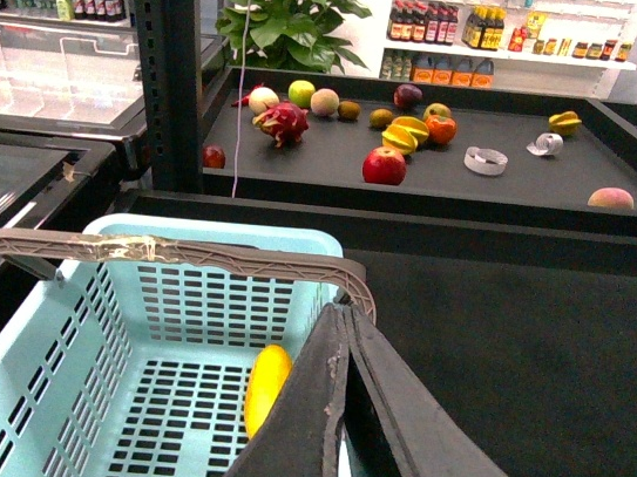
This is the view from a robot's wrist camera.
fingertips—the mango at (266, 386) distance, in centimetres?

approx. 45 centimetres

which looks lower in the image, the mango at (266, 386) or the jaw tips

the mango at (266, 386)

